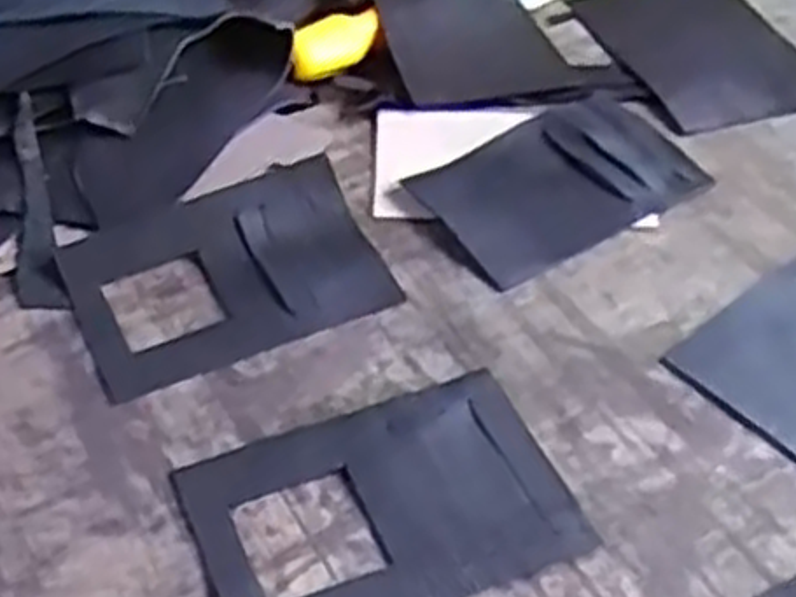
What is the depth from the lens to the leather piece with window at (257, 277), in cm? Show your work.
Edge pixels: (78, 328), (361, 229)
Actual span across the line of sight: about 13.0 cm
Span in pixels = sqrt((361 - 78)^2 + (328 - 229)^2) = 300 px
Focal length: about 1200 px
Distance from the camera = focal length * actual span / span in pixels = 1200 * 13.0 / 300 = 52.0 cm
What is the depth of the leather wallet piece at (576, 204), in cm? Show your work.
Edge pixels: (403, 186), (712, 180)
Actual span across the line of sight: about 14.2 cm
Span in pixels = sqrt((712 - 403)^2 + (186 - 180)^2) = 309 px
Distance from the camera = focal length * actual span / span in pixels = 1200 * 14.2 / 309 = 55.1 cm
